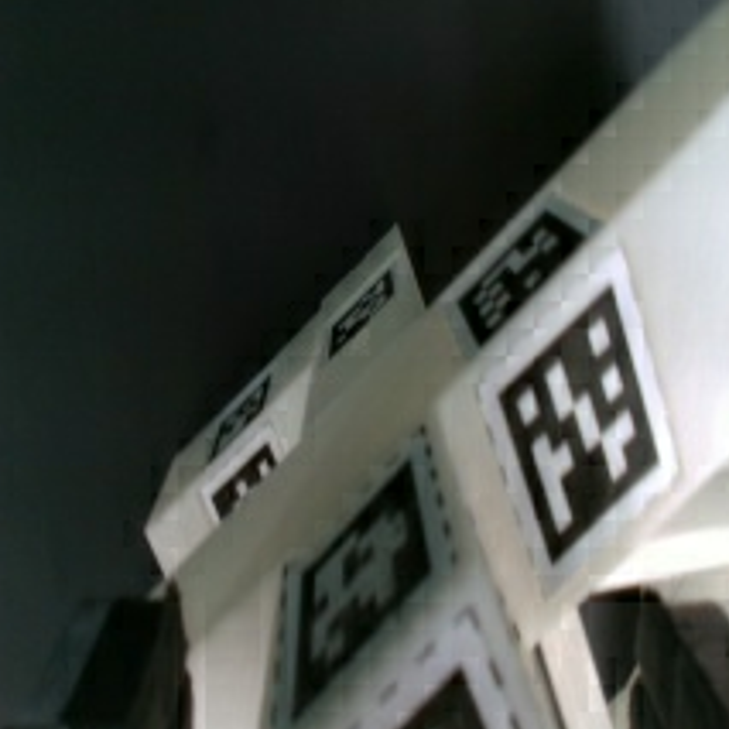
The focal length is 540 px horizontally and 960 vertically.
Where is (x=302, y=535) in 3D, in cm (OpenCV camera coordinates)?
(-1.0, 1.6, 9.0)

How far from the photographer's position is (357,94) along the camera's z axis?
173mm

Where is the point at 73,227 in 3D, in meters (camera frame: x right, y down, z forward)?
(-0.095, -0.025, 0.179)

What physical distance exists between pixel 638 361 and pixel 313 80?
11.8 centimetres

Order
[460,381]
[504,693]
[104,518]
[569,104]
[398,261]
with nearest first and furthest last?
1. [504,693]
2. [460,381]
3. [398,261]
4. [569,104]
5. [104,518]

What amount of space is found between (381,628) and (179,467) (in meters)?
0.14

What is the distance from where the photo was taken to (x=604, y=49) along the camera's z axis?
0.17 meters

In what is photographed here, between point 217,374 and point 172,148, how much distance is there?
4.4 cm

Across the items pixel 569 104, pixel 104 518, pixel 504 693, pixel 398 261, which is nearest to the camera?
pixel 504 693

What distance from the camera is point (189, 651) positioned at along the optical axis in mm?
93

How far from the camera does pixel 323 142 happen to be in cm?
17.5

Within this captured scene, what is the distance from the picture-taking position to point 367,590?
69 mm

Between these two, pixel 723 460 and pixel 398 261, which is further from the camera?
pixel 398 261

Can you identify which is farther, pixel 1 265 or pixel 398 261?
pixel 1 265

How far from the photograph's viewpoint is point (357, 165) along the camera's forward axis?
17.7cm

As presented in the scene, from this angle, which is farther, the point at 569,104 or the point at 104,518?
the point at 104,518

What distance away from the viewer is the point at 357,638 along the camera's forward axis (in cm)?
6.5

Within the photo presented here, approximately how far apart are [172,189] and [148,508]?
65 mm

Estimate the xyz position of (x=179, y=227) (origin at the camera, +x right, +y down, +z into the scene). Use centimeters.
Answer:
(-6.1, -2.5, 17.9)

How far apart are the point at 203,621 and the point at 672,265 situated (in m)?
0.08

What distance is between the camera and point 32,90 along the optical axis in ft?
0.56

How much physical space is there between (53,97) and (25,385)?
5.6cm

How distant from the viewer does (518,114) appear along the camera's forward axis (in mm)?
175
